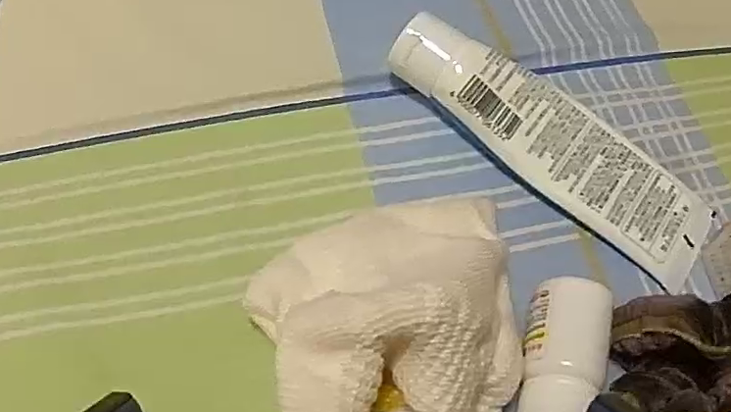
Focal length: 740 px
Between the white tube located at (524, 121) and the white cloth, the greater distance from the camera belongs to the white tube.
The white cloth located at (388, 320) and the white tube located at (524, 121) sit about twelve centimetres from each other.
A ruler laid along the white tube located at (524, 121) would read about fourteen centimetres.
